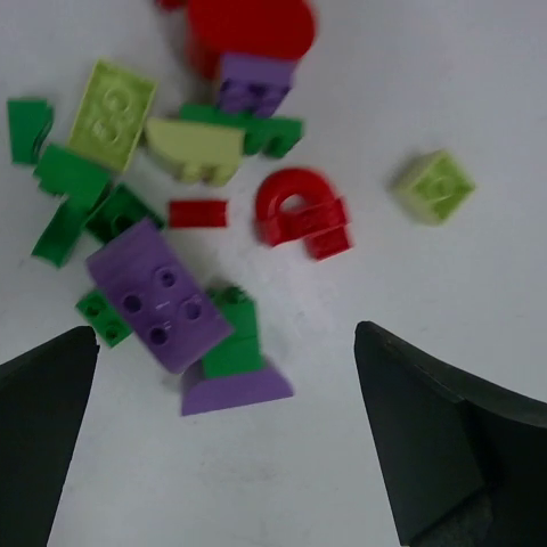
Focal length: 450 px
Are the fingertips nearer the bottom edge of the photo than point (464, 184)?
Yes.
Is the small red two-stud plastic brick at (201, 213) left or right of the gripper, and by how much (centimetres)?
Just about 1.6 centimetres to the left.
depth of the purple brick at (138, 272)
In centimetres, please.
18.4 centimetres from the camera.
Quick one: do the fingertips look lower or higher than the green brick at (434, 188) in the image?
In the image, the fingertips appear lower than the green brick at (434, 188).
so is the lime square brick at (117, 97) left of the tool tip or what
yes
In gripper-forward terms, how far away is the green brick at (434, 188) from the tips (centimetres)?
Still 12.7 centimetres.
